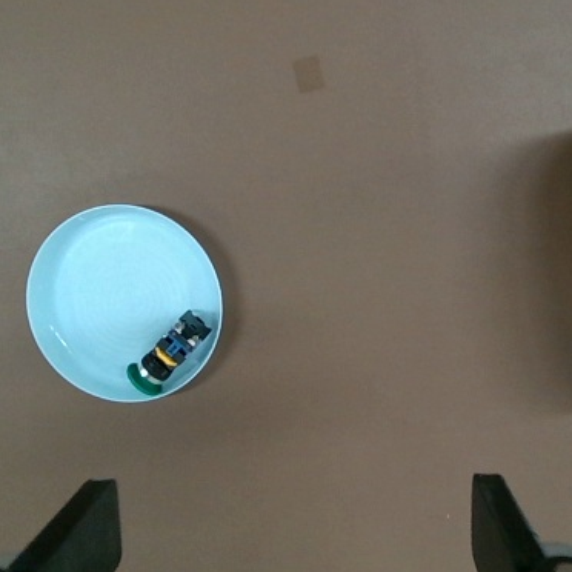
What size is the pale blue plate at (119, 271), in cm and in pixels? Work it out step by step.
Actual size ~ 18.4 cm
Edge pixels: (26, 303), (222, 303)
Size in the image = 222 - 26 = 196 px
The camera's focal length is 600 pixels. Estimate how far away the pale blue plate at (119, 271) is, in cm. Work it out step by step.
Distance = focal length * actual size / size in the image = 600 * 18.4 / 196 = 56.3 cm
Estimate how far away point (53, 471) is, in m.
0.588
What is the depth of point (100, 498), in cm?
13.8
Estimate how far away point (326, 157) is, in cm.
53.4
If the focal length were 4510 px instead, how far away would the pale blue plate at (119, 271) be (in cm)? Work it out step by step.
Distance = focal length * actual size / size in the image = 4510 * 18.4 / 196 = 423.4 cm
